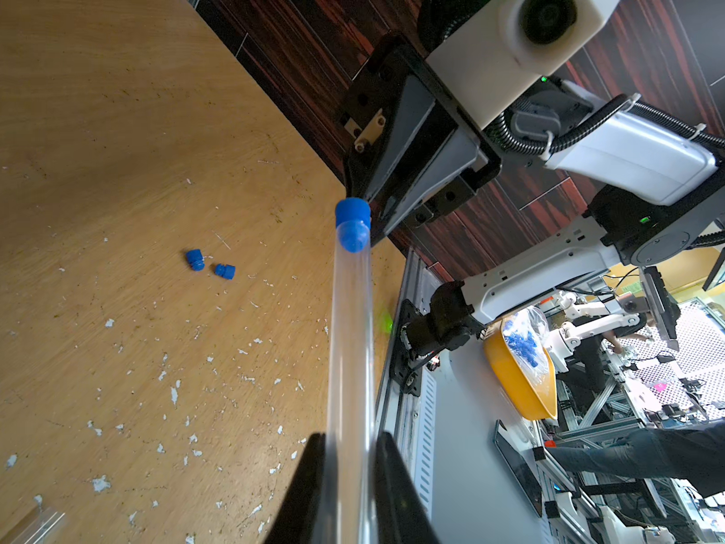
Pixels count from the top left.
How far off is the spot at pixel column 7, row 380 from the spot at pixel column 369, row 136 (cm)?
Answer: Approx. 29.1 cm.
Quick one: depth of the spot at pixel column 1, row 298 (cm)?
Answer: Approx. 21.3 cm.
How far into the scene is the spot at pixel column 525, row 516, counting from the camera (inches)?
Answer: Approx. 24.1 in.
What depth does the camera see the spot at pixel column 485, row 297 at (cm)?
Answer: Approx. 48.3 cm.
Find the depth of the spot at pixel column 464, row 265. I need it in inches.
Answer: Approx. 32.3 in.
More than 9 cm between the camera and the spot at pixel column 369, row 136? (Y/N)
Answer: Y.
